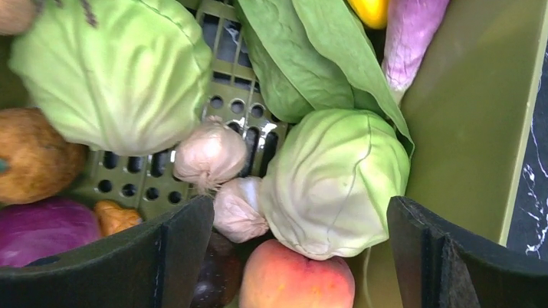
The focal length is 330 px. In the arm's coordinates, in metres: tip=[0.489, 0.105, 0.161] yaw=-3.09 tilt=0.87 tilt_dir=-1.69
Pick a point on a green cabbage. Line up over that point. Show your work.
Green cabbage: pixel (115, 77)
Spot straight below the gripper: (288, 194)
Error right in the picture ≈ -0.083 m
Error up in the picture ≈ 0.058 m
Picture right, in the arm's axes = (cos(yaw), sin(yaw)) = (cos(-3.09), sin(-3.09)) = (-0.999, -0.052)
Picture up, in the arm's axes = (-sin(yaw), cos(yaw)) = (0.052, -0.999)
Move = error right * picture right + error up * picture up = -0.083 * (-0.999, -0.052) + 0.058 * (0.052, -0.999) = (0.086, -0.054) m
Target = tip + move = (0.489, 0.105) + (0.086, -0.054) = (0.575, 0.051) m
Distance to move = sqrt(0.086^2 + (-0.054)^2) = 0.102 m
Lined up already (within 0.02 m)? 0.102 >= 0.02, so no
